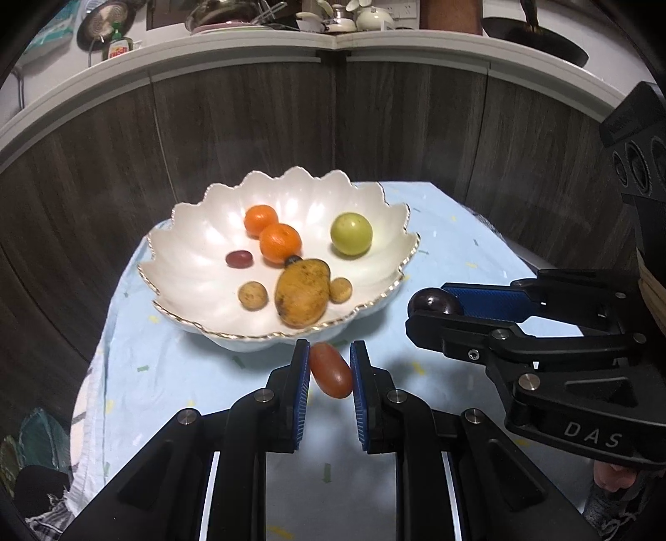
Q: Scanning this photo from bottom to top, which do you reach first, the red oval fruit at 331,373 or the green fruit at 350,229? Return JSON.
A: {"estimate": "the red oval fruit"}
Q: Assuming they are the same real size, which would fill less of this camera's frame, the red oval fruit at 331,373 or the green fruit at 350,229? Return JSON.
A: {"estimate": "the green fruit"}
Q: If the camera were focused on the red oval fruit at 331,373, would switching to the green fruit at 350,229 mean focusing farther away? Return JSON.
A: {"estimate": "yes"}
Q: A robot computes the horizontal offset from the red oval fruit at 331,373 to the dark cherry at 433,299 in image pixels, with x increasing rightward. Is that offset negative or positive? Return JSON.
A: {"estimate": "positive"}
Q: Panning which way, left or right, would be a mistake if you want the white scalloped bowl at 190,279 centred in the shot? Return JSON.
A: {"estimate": "right"}
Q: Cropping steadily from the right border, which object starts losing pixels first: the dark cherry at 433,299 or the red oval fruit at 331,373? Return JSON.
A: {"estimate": "the dark cherry"}
